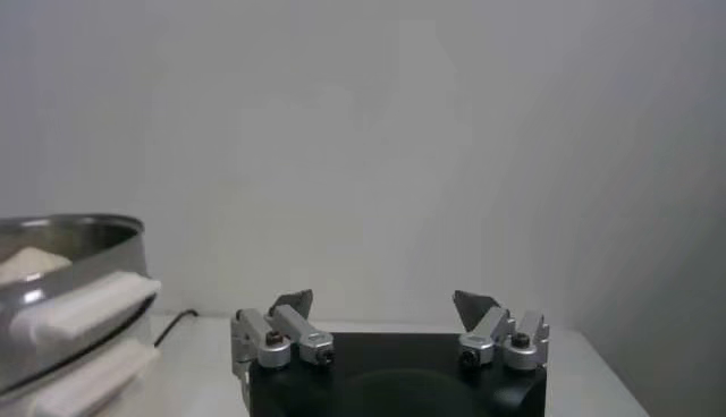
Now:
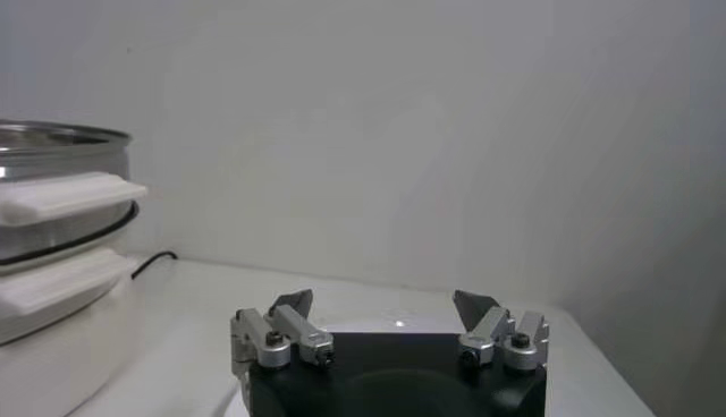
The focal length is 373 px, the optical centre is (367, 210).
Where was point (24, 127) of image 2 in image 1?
[49, 221]
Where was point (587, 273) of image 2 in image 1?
[595, 293]
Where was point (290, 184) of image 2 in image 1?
[297, 235]
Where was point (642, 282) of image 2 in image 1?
[652, 296]
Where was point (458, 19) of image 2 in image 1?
[438, 66]
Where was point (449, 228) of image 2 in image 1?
[454, 262]
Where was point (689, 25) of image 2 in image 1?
[660, 48]
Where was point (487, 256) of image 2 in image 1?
[494, 285]
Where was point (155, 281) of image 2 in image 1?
[180, 343]
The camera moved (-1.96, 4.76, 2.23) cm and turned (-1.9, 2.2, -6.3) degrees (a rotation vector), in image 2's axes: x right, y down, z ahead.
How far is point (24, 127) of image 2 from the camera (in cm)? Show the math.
Same point in image 1: (49, 221)
Lens distortion: small
Corrected for the turn = (49, 221) rotated by (1.9, -2.2, 6.3) degrees = (24, 172)
Disparity in y = 172 − 127 = 45 px
Pixels from centre = 172 − 210 = -38 px
Depth = (focal length × move down − pixels from centre × move ahead) / disparity = (373 × 4.76 − (-38) × 2.23) / 45 = (1775.48 − (-84.74)) / 45 = 1860.22 / 45 = 41.3 cm
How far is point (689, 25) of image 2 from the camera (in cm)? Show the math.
Same point in image 1: (660, 48)
Lens distortion: small
Corrected for the turn = (660, 48) rotated by (1.9, -2.2, 6.3) degrees = (657, 70)
Disparity in y = 70 − 25 = 45 px
Pixels from centre = 70 − 210 = -140 px
Depth = (focal length × move down − pixels from centre × move ahead) / disparity = (373 × 4.76 − (-140) × 2.23) / 45 = (1775.48 − (-312.2)) / 45 = 2087.68 / 45 = 46.4 cm
